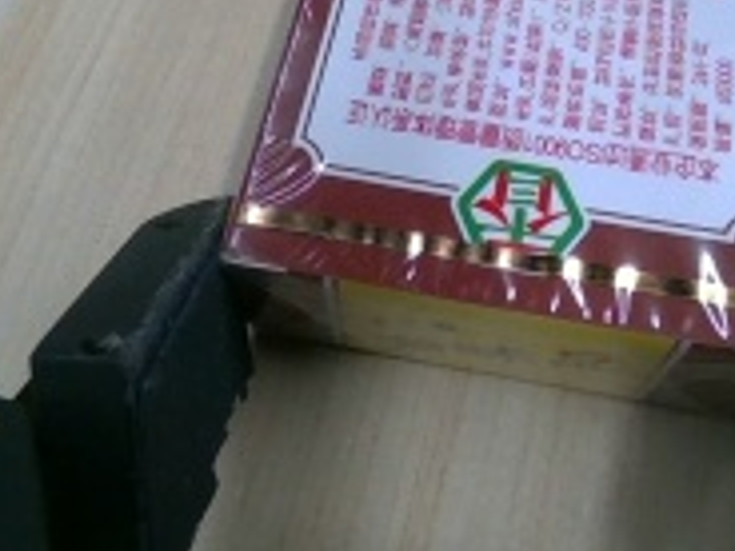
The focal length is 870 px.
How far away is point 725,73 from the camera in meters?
0.081

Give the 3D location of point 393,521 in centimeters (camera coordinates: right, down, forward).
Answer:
(0.3, 2.8, 10.1)

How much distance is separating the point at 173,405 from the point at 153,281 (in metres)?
0.010

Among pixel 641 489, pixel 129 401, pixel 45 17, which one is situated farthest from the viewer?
pixel 45 17

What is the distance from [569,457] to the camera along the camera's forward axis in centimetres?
10.2

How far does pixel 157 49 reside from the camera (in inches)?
4.94

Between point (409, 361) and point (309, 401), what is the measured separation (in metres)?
0.013

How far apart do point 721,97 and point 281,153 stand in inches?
1.66

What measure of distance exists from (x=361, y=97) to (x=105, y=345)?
0.033 metres

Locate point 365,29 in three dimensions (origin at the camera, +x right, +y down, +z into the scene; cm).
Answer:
(0.0, -2.4, 8.5)

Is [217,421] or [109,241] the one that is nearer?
[217,421]

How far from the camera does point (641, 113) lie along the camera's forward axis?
7.9 cm

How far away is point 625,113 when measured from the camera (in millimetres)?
80

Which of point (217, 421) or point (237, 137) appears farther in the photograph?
point (237, 137)

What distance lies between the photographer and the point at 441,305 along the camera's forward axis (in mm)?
86

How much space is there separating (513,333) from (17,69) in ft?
0.275

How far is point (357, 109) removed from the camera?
82mm

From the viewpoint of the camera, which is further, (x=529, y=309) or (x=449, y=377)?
(x=449, y=377)

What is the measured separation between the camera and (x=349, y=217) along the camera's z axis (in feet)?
0.258

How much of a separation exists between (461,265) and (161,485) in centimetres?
3.3

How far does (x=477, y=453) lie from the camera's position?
4.05 inches

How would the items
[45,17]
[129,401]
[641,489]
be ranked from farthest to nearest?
1. [45,17]
2. [641,489]
3. [129,401]

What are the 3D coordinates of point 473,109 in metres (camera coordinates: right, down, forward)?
(0.010, -0.016, 0.081)
